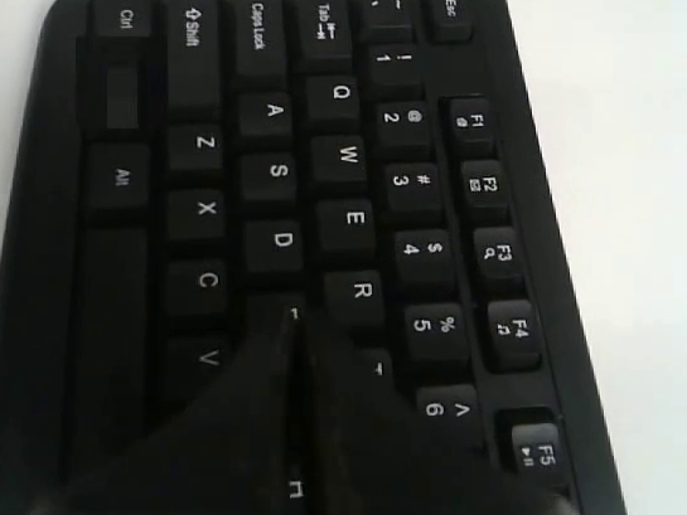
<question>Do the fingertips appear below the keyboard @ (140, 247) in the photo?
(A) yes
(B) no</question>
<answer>(A)</answer>
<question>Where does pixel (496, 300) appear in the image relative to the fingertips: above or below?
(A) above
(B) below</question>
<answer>(A)</answer>
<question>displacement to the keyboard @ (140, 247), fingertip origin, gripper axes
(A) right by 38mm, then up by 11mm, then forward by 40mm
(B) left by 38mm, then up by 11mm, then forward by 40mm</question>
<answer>(B)</answer>
